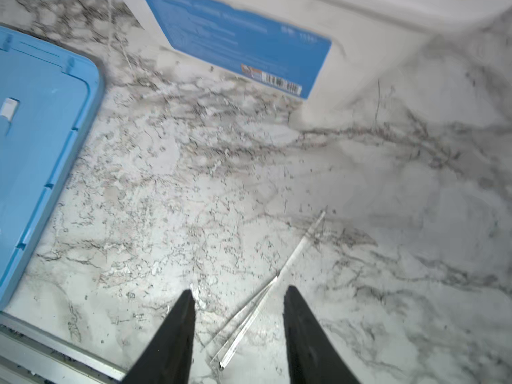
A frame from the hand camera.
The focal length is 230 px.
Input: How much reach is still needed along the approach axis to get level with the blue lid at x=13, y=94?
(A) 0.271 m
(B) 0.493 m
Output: (A)
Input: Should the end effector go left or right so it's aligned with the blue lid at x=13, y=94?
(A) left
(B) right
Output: (A)
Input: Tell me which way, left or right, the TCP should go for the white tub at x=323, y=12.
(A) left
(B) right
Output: (B)
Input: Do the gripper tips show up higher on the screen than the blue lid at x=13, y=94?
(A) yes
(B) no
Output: (B)
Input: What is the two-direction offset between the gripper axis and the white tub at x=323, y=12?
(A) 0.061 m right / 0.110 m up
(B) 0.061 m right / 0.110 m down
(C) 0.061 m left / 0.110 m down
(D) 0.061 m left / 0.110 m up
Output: (A)
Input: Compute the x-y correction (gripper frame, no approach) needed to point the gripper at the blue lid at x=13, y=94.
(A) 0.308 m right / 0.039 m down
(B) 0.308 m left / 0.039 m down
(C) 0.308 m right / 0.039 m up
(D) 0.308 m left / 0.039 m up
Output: (D)
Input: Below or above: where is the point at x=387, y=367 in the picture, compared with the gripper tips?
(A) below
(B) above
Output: (A)
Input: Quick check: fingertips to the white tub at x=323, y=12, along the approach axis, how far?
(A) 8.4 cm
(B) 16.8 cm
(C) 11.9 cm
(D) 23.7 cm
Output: (C)
